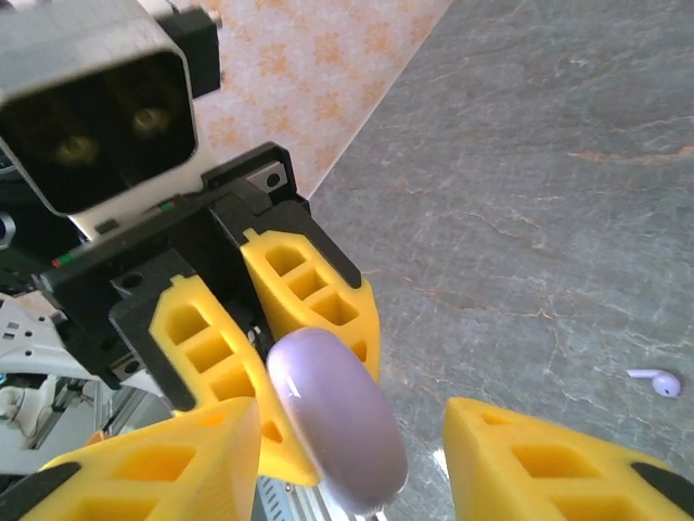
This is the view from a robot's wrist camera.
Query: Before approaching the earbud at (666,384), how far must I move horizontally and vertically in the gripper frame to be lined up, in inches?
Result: 8.7 inches right, 5.4 inches down
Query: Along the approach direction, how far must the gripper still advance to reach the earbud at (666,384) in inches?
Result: about 6.2 inches
